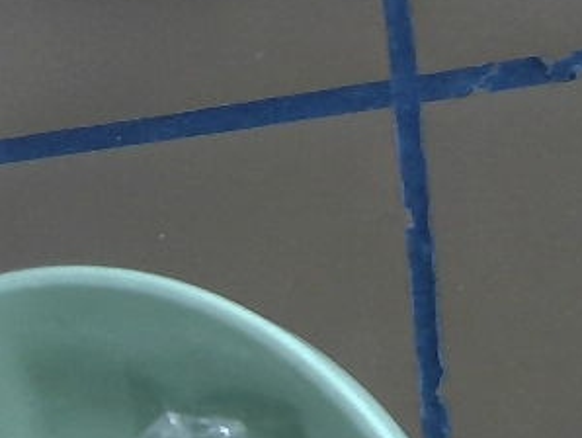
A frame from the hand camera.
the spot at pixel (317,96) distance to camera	32.3 cm
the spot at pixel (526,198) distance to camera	29.3 cm
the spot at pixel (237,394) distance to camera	20.9 cm
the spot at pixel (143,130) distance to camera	34.9 cm
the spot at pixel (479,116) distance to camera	30.0 cm
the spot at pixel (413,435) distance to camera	30.7 cm
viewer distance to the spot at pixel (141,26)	35.1 cm
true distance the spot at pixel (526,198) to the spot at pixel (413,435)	8.9 cm
